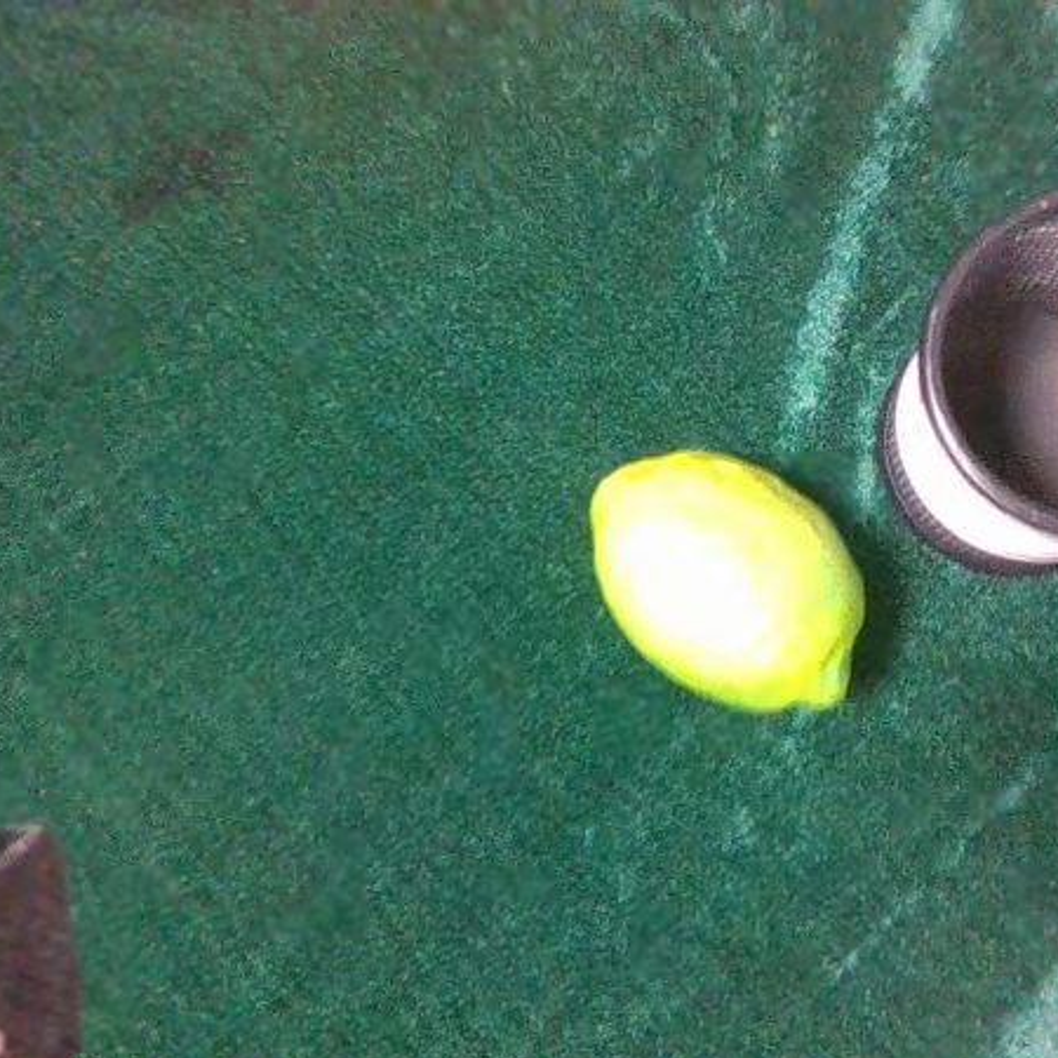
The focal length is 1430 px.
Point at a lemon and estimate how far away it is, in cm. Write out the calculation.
Pixel: (730, 581)
Edge pixels: (600, 581), (861, 581)
Size in pixels = 861 - 600 = 261 px
Physical size ≈ 7.2 cm
Depth = focal length × physical size / size in pixels = 1430 × 7.2 / 261 = 39.4 cm
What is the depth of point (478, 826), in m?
0.43
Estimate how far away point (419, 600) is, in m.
0.44
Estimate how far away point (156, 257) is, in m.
0.46
